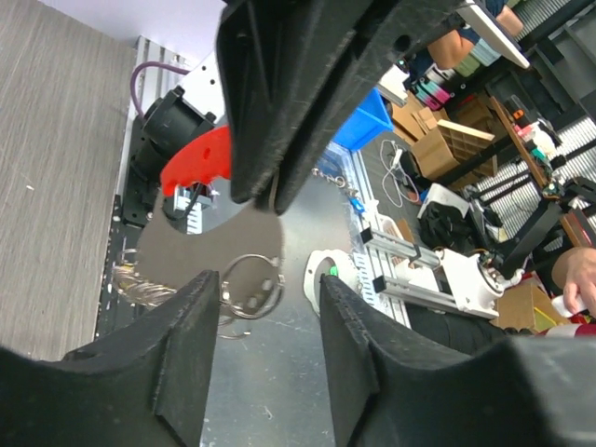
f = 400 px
How far does the camera sit from pixel (550, 342)? Round it. 4 cm
Which sits in front relative to the camera, pixel (214, 108) or pixel (428, 161)? pixel (214, 108)
which one closer to camera, pixel (316, 285) or pixel (548, 129)? pixel (316, 285)
depth from camera for pixel (500, 89)
Round it. 421 cm
Please compute the straight-line distance between pixel (214, 108) and pixel (500, 89). Round it. 447 cm
Could you tell me how far apart pixel (550, 342) and pixel (428, 161) really are? Round it. 351 cm
Please tell me the depth of pixel (100, 62) as seen from the camera. Round it. 63 cm
